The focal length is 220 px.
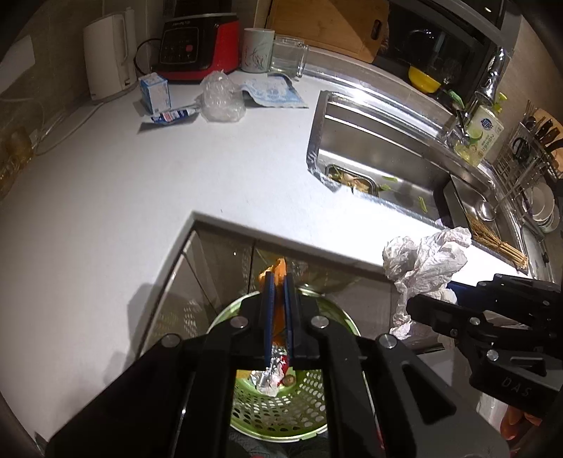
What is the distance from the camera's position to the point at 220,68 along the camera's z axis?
1.386 feet

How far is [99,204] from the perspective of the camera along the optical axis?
0.20 metres

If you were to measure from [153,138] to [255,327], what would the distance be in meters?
0.33

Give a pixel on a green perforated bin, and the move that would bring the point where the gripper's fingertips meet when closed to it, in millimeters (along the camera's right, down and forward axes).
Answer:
(281,409), offset (9, 343, 210)

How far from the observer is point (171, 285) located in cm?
23.1

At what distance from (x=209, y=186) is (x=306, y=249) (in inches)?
5.24

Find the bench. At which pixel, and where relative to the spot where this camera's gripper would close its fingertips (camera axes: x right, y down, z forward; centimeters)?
(140,183), offset (-17.3, -9.3, 10.0)

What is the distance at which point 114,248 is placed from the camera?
0.18 m

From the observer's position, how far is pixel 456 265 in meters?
0.10

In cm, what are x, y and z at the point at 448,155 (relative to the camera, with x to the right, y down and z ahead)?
(55.1, -23.9, 50.8)

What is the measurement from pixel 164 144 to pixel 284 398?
583 millimetres

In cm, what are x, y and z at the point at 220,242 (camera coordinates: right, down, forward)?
(-7.7, 1.8, 28.7)

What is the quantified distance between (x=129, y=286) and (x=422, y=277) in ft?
0.77

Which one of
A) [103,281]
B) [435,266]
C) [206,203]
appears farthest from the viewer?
[206,203]

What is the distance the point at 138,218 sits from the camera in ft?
0.67

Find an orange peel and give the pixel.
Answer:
(278, 272)

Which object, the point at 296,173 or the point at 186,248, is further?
the point at 296,173

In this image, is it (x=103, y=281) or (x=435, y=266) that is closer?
(x=435, y=266)

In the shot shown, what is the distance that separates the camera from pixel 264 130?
12.70 inches

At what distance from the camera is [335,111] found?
0.53 meters
